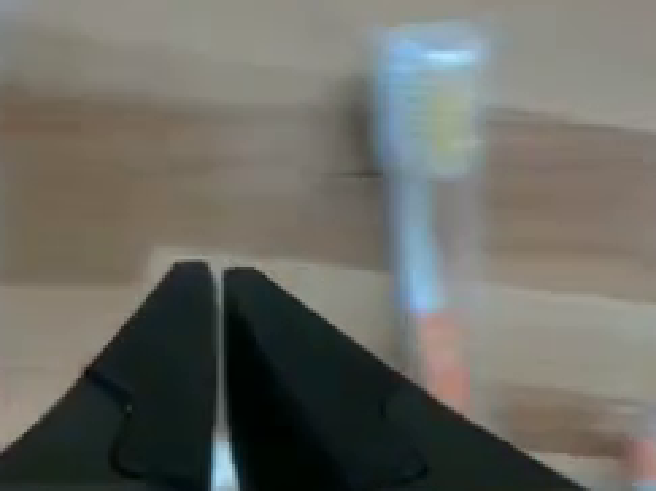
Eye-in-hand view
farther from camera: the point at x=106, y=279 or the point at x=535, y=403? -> the point at x=535, y=403
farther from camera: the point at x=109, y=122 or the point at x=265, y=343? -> the point at x=109, y=122
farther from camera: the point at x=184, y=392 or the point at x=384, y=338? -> the point at x=384, y=338
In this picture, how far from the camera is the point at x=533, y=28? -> 22.5 centimetres
